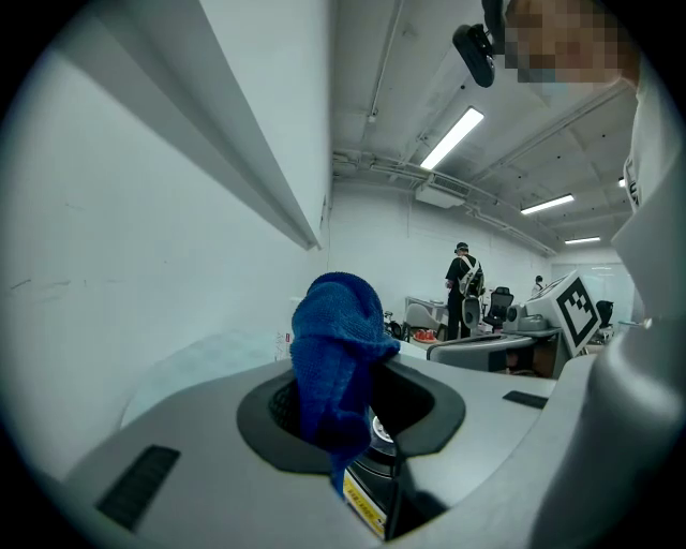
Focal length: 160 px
Operator: nearer the camera? the spot at (431, 231) or the cloth at (334, 359)
Reply in plain English.
Robot: Looks like the cloth at (334, 359).
Operator: From the camera's point of view, which is nearer: the spot at (441, 311) or the spot at (283, 281)? Reply in plain English.
Robot: The spot at (283, 281) is nearer.
Operator: Determine the additional camera distance of the spot at (444, 201) over the spot at (239, 318). [feet] A rough figure will do. Reply in plain English.
Robot: By about 7ft.
Operator: Judging from the image, how far is the spot at (283, 281) from the cloth at (334, 359) in feet? A rough figure will do. Reply in plain English.
Robot: roughly 5ft
Operator: The spot at (447, 260) to the spot at (224, 317), how far in feet? A rough figure will do. Reply in plain English.
Robot: Close to 13ft.
Operator: Estimate the camera's range to the spot at (224, 317). [feet] A rough figure will do. Reply in plain English.
Robot: It's 2ft away.
